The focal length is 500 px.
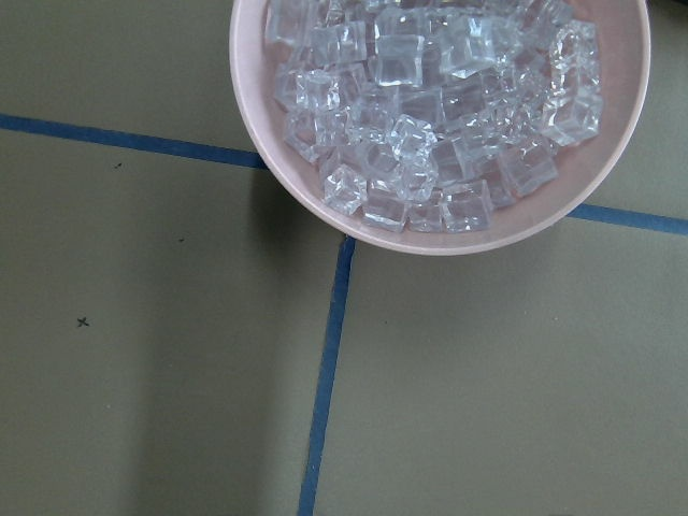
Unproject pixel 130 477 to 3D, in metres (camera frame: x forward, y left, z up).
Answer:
(0.341, 0.148, -0.152)

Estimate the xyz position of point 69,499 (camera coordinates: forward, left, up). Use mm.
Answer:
(341, 190, -168)

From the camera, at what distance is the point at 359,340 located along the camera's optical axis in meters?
0.341

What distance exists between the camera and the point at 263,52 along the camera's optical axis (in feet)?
0.898

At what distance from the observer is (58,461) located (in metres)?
0.341

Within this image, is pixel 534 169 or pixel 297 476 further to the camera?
pixel 297 476

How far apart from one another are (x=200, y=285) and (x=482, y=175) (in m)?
0.198

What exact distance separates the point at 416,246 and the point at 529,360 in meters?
0.152

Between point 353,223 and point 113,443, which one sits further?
point 113,443

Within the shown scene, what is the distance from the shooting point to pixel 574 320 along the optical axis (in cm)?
34.2

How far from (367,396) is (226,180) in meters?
0.177

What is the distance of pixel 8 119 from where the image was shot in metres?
0.342

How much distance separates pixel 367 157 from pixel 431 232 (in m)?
0.056

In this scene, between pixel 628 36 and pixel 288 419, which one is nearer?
pixel 628 36

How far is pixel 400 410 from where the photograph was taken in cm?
34.1

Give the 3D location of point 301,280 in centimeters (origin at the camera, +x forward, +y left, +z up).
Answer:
(34.2, 3.0, -1.6)

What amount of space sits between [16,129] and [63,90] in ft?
0.139

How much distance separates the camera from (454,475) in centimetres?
34.1

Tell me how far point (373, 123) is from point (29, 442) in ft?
1.036

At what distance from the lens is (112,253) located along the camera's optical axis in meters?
0.342

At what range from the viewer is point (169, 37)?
0.343 m
